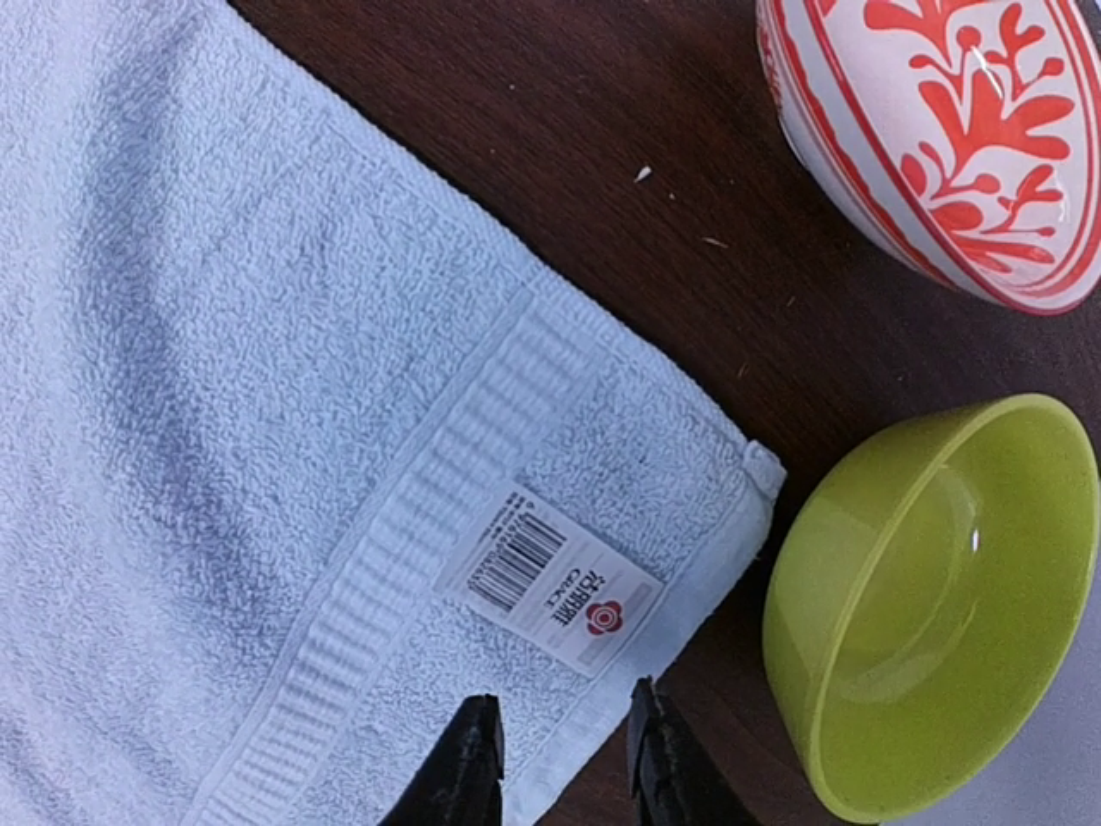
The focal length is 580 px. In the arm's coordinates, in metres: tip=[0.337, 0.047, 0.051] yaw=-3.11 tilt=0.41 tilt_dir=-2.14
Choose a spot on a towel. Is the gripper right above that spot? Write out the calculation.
Towel: at (284, 362)
Where the gripper would land: (527, 628)
Error right in the image ~ -0.050 m
Error up in the image ~ 0.065 m
Image right, in the arm's axes = (cos(yaw), sin(yaw)) = (cos(-3.11), sin(-3.11)) = (-1.000, -0.032)
Image up, in the arm's axes = (-sin(yaw), cos(yaw)) = (0.032, -1.000)
Move = error right * image right + error up * image up = -0.050 * (-1.000, -0.032) + 0.065 * (0.032, -1.000) = (0.052, -0.063) m
Target = tip + move = (0.337, 0.047) + (0.052, -0.063) = (0.389, -0.016) m
Length of the move = sqrt(0.052**2 + (-0.063)**2) = 0.082 m
Lined up (within 0.02 m)? 0.082 >= 0.02, so no
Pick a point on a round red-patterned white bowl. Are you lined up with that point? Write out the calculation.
Round red-patterned white bowl: at (938, 116)
Where the gripper would land: (527, 628)
Error right in the image ~ 0.117 m
Error up in the image ~ 0.132 m
Image right, in the arm's axes = (cos(yaw), sin(yaw)) = (cos(-3.11), sin(-3.11)) = (-1.000, -0.032)
Image up, in the arm's axes = (-sin(yaw), cos(yaw)) = (0.032, -1.000)
Move = error right * image right + error up * image up = 0.117 * (-1.000, -0.032) + 0.132 * (0.032, -1.000) = (-0.113, -0.136) m
Target = tip + move = (0.337, 0.047) + (-0.113, -0.136) = (0.224, -0.089) m
Length of the move = sqrt((-0.113)**2 + (-0.136)**2) = 0.177 m
Lined up (within 0.02 m)? 0.177 >= 0.02, so no
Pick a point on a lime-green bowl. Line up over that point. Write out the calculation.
Lime-green bowl: at (931, 585)
Where the gripper would land: (527, 628)
Error right in the image ~ 0.124 m
Error up in the image ~ -0.007 m, after correcting for the viewing angle (in raw pixels, the point is above the landing spot)
Image right, in the arm's axes = (cos(yaw), sin(yaw)) = (cos(-3.11), sin(-3.11)) = (-1.000, -0.032)
Image up, in the arm's axes = (-sin(yaw), cos(yaw)) = (0.032, -1.000)
Move = error right * image right + error up * image up = 0.124 * (-1.000, -0.032) + (-0.007) * (0.032, -1.000) = (-0.124, 0.003) m
Target = tip + move = (0.337, 0.047) + (-0.124, 0.003) = (0.213, 0.050) m
Length of the move = sqrt((-0.124)**2 + 0.003**2) = 0.124 m
Lined up before moving (within 0.02 m)? 0.124 >= 0.02, so no
